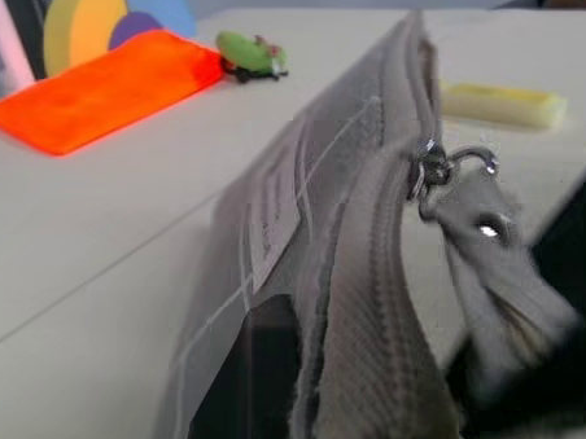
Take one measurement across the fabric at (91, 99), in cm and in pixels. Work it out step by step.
Actual span: about 19.7 cm
Opposite edges: (14, 135), (204, 47)
Span in pixels = sqrt((204 - 14)^2 + (135 - 47)^2) = 209 px
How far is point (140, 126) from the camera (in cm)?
42.4
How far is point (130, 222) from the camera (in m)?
0.291
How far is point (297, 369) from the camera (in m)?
0.066
